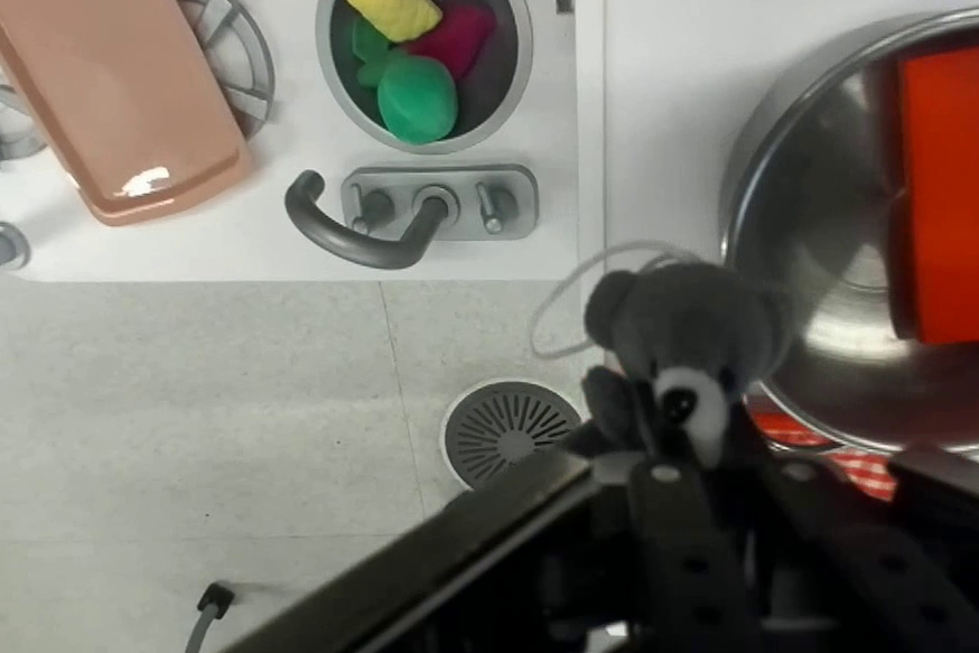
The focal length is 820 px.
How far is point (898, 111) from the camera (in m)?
0.230
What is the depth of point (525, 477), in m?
0.124
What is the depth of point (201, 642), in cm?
146.6
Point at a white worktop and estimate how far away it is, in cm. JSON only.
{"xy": [212, 255], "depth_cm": 71.1}
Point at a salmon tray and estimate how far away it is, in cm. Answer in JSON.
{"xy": [105, 76], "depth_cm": 62.8}
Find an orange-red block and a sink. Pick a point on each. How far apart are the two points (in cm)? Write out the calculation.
Orange-red block: at (962, 194), depth ≈ 23.5 cm
Sink: at (495, 94), depth ≈ 63.5 cm
Difference across the image ≈ 22.2 cm
Depth difference = 63.5 - 23.5 = 40.0 cm
Straight-line distance = sqrt(difference across the image^2 + depth difference^2) = sqrt(22.2^2 + 40.0^2) = 45.7 cm
